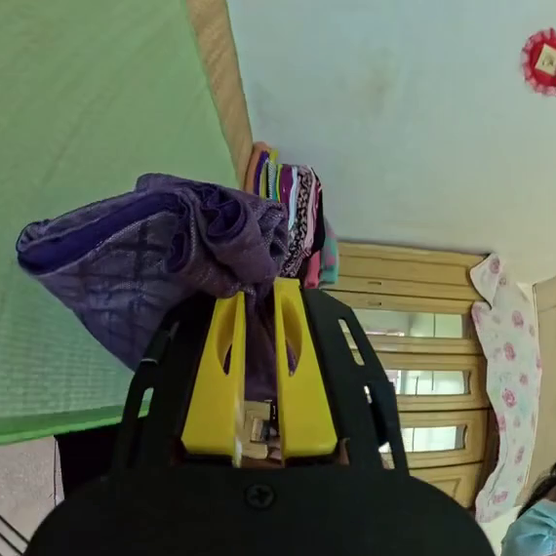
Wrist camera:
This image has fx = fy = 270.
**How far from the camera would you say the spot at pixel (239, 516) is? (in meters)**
About 0.041 m from the camera.

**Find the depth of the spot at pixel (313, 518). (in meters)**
That's 0.041 m.

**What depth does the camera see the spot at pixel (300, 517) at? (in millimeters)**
Close to 41 mm.

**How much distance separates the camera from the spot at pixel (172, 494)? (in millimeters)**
Roughly 43 mm from the viewpoint.

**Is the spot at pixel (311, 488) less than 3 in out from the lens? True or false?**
True.

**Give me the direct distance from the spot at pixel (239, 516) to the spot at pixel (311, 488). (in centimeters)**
I'd say 1.6 cm.

